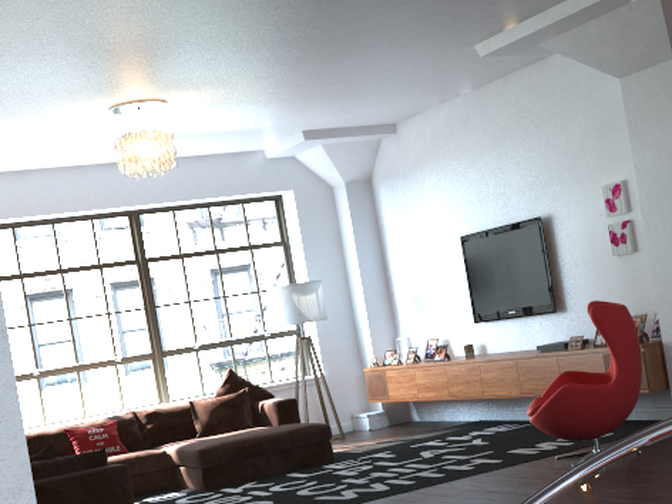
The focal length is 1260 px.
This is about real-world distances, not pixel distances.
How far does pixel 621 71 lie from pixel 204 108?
11.1 feet

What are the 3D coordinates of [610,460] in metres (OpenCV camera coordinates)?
(0.29, 0.22, 1.31)

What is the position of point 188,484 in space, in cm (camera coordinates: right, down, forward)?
(-117, 187, 1030)

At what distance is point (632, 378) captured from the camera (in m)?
7.84

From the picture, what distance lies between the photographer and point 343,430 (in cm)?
1309

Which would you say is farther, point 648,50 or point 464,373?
point 464,373

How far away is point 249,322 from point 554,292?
3831 mm

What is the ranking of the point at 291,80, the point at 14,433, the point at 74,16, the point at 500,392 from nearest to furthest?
the point at 14,433 < the point at 74,16 < the point at 291,80 < the point at 500,392

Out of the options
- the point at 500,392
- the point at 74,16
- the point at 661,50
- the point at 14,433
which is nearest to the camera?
the point at 14,433

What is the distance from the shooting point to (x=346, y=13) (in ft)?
25.6

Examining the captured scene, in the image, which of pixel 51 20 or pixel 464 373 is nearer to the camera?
pixel 51 20

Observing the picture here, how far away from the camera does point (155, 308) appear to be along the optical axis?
1277cm

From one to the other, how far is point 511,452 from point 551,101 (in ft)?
9.77

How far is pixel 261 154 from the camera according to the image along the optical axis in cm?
1308

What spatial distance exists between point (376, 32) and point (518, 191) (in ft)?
9.44

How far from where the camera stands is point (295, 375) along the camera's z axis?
12.6 metres

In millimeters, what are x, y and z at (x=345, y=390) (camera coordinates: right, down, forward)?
(101, 1444, 13163)

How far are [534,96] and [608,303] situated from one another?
276 centimetres

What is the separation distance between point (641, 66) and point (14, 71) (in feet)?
13.6

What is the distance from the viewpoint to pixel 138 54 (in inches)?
320

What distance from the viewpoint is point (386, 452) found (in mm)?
10501

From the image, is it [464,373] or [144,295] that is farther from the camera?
[144,295]

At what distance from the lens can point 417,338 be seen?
12.7 m
